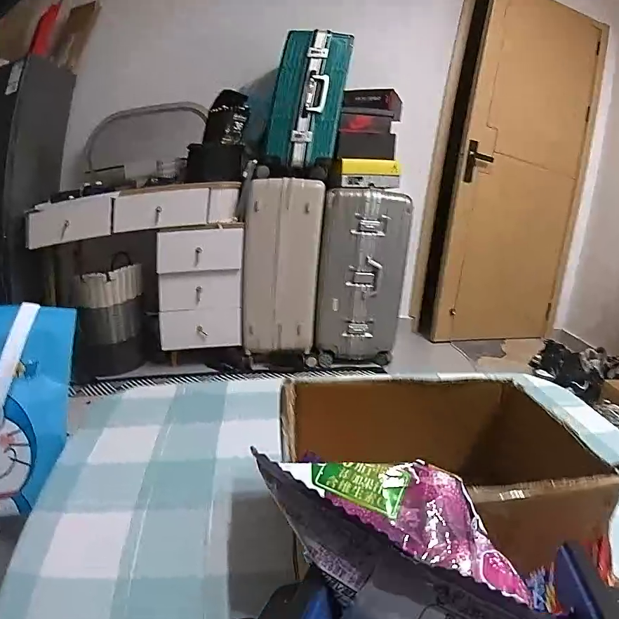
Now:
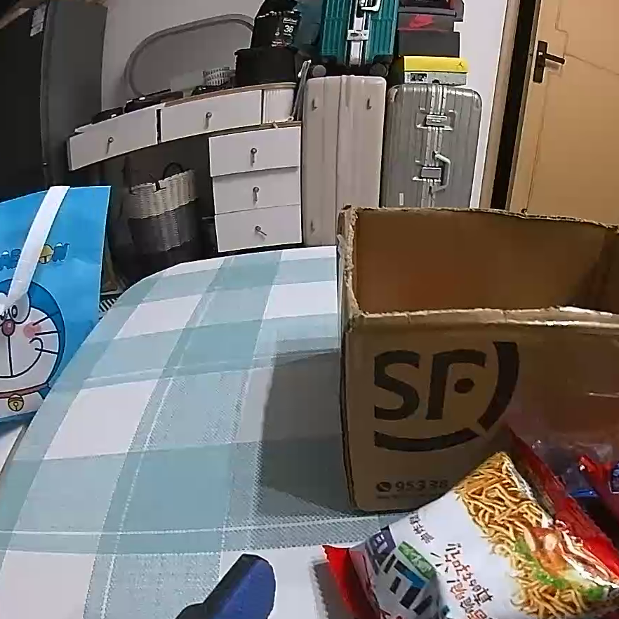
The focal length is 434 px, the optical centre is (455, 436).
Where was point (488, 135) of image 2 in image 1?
[420, 231]
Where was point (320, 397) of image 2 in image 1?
[271, 536]
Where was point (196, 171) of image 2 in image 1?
[143, 266]
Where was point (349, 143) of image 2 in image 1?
[287, 248]
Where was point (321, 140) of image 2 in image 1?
[261, 244]
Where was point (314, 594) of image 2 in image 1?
out of view
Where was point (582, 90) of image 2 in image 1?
[509, 187]
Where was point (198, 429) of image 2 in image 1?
[174, 560]
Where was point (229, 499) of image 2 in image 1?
out of view
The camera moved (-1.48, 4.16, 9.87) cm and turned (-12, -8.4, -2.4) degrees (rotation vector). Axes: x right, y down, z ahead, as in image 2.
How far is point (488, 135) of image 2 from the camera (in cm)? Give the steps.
Same point in image 1: (420, 231)
Lens distortion: too large to triangulate
Depth by eye: about 245.3 cm
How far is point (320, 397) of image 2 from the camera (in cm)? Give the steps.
Same point in image 1: (271, 536)
Lens distortion: too large to triangulate
Depth by eye: about 38.0 cm
